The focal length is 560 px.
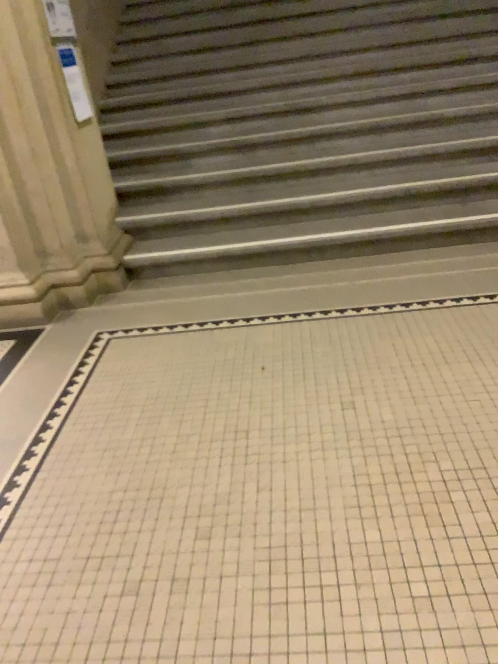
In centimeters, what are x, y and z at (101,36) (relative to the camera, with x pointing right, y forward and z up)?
(-122, 463, 240)

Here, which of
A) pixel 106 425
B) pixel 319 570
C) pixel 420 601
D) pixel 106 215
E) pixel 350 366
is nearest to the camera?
pixel 420 601

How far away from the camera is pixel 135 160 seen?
4148 millimetres

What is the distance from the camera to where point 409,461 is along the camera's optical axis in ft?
5.88

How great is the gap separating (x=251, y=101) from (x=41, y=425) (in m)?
3.19

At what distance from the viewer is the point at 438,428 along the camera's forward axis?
1915 mm

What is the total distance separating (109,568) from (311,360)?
1.21 meters

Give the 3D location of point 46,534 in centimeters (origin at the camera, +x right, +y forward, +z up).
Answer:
(-62, 173, -65)

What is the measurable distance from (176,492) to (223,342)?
0.97 meters

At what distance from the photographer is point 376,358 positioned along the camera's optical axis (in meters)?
2.37

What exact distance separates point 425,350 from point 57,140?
2.27 m

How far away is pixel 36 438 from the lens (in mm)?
2170

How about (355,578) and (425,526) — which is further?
(425,526)

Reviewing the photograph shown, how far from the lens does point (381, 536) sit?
1.55m

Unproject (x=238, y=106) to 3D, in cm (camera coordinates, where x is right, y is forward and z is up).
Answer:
(-7, 439, 172)

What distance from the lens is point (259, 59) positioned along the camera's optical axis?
4.62m

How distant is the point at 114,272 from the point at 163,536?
2.12m

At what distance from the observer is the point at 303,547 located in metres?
1.55

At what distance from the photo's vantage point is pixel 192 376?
2443mm

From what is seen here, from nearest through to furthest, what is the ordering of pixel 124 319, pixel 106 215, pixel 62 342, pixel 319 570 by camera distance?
pixel 319 570, pixel 62 342, pixel 124 319, pixel 106 215

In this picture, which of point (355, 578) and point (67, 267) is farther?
point (67, 267)

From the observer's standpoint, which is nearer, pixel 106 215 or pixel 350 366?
pixel 350 366

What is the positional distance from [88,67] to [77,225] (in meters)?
1.14
